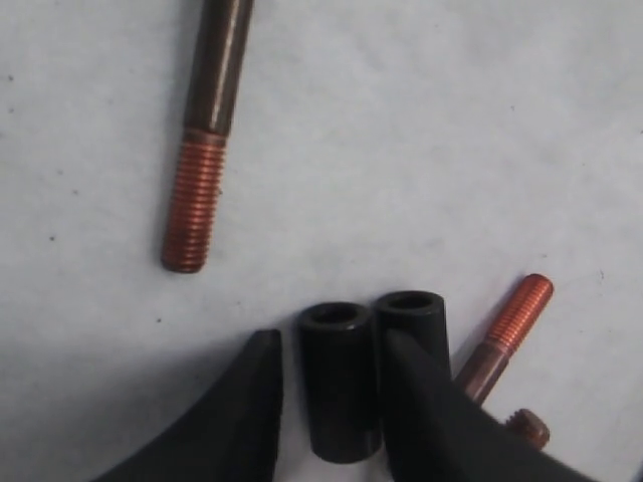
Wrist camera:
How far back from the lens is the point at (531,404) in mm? 165 millimeters
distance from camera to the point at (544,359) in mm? 165 millimeters
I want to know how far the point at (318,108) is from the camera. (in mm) 118 millimeters
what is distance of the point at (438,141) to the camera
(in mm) 135 millimeters
